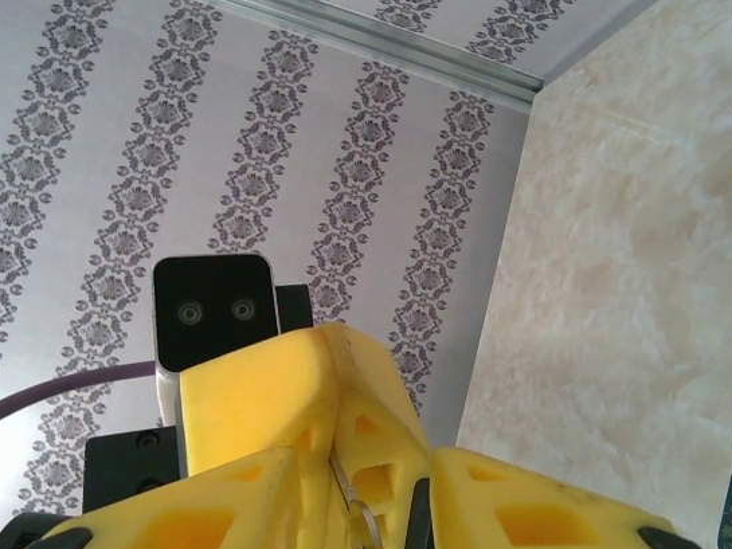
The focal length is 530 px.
Q: Give me the depth of the thin metal key at (343,475). Answer in mm. Use a full sentence.
A: The thin metal key at (343,475) is at a depth of 101 millimeters.
Q: Give me the depth of the spot at (353,528). Answer in mm. Use a full sentence.
A: The spot at (353,528) is at a depth of 109 millimeters.
Q: Give me the depth of the spot at (114,211). Answer in mm. Use a full sentence.
A: The spot at (114,211) is at a depth of 672 millimeters.
Q: Give me the depth of the spot at (516,477). Answer in mm. Use a full sentence.
A: The spot at (516,477) is at a depth of 77 millimeters.
Q: Give me the depth of the spot at (617,275). Answer in mm. Use a full sentence.
A: The spot at (617,275) is at a depth of 445 millimeters.
Q: Give me the depth of the spot at (403,541). Answer in mm. Use a full sentence.
A: The spot at (403,541) is at a depth of 115 millimeters.
Q: Along the viewing direction, how far away is the spot at (293,336) (mm)? Use a full sentence.
A: The estimated depth of the spot at (293,336) from the camera is 102 millimeters.
Q: What is the depth value of the spot at (579,149) (mm)? Use a full sentence.
A: The camera depth at the spot at (579,149) is 562 millimeters.
